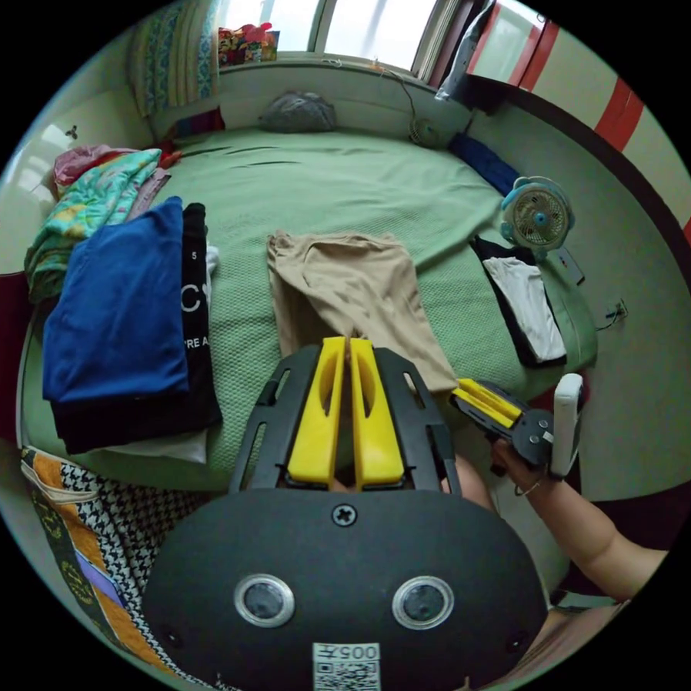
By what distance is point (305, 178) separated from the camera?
21.95 inches

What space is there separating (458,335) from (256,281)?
0.406 meters

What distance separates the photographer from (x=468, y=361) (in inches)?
15.06

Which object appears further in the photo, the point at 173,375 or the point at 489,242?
the point at 489,242

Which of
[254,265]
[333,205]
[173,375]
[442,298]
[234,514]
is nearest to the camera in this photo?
[234,514]

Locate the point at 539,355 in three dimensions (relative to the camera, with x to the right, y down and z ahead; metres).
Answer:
(0.460, 0.022, 0.387)

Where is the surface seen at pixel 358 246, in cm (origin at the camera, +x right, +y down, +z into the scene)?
(2.6, -20.6, 42.4)

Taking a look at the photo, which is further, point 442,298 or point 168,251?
point 442,298

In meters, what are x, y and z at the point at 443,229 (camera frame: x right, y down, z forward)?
(0.283, -0.338, 0.541)

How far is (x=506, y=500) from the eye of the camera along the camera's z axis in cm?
70.7

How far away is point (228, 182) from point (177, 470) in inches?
30.40

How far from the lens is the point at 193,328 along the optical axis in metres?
0.267

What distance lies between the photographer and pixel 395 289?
40.2cm

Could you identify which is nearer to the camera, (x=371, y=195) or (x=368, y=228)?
(x=368, y=228)

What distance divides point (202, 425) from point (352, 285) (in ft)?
1.090

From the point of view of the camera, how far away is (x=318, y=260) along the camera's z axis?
40.5cm

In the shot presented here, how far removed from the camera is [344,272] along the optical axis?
395mm

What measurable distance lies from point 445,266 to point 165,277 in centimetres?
55.8

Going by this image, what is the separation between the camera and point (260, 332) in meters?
0.342

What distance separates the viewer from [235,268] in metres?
0.370

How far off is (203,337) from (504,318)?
2.034 feet

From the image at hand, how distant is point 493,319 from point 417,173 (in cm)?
74.2

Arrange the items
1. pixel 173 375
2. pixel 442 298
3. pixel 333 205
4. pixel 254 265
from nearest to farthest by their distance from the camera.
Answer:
pixel 173 375, pixel 254 265, pixel 442 298, pixel 333 205
